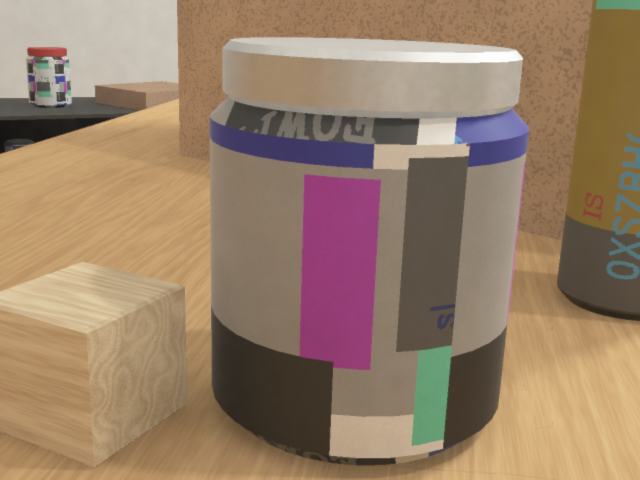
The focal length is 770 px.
Is the jar at (363, 242) further back in the scene than the spot at (77, 61)? Reply YES or NO. -> NO
Compare the depth of the block at (90, 359) and the spot at (51, 267); which is closer to the camera? -> block at (90, 359)
Estimate the distance between the camera and the spot at (532, 184). (Unit: cm) Leave out the unit. -> 42.0
Which of the spot at (231, 35) and the spot at (230, 210) is at the front, depth-wise? -> spot at (230, 210)
